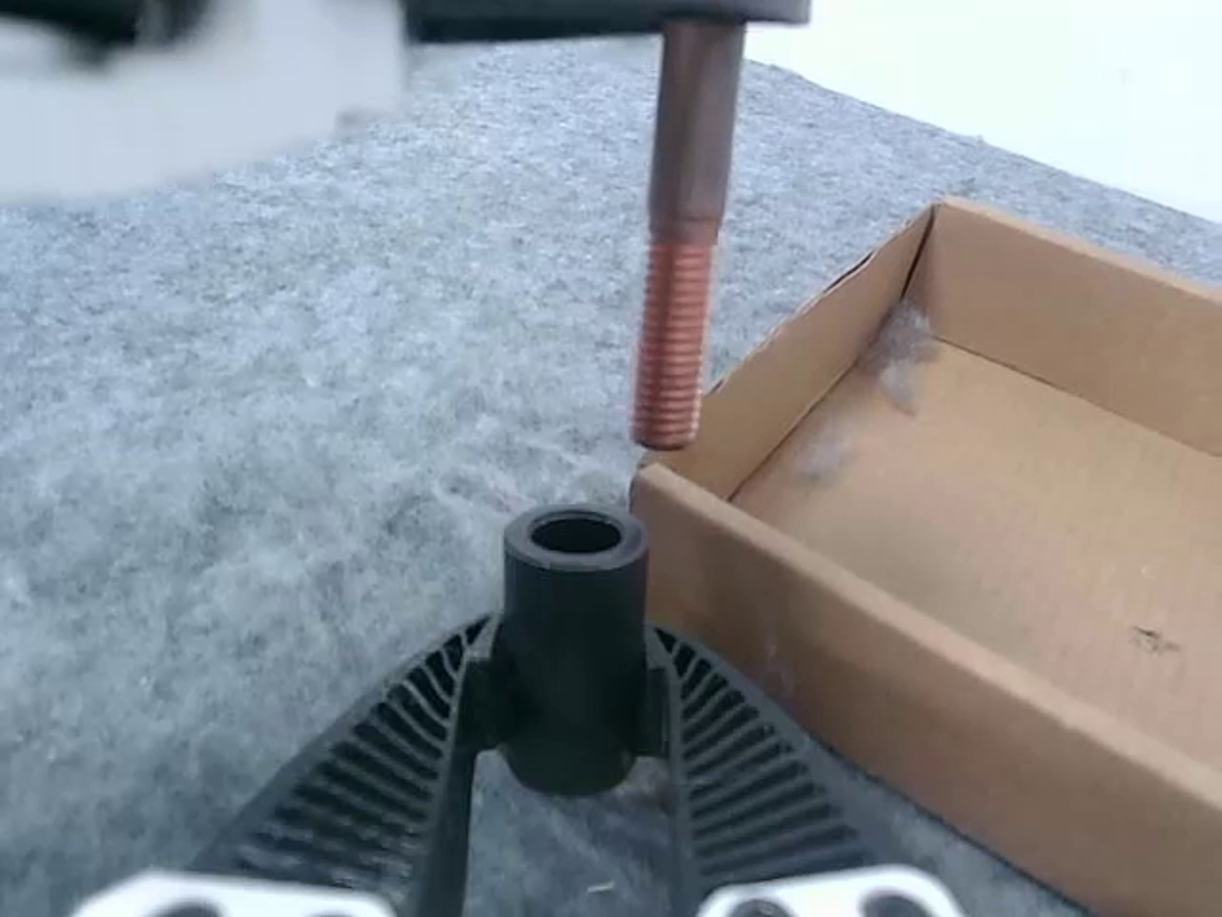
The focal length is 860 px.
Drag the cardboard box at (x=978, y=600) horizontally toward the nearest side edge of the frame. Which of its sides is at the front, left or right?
right
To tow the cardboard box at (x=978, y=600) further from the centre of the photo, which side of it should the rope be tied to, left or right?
right
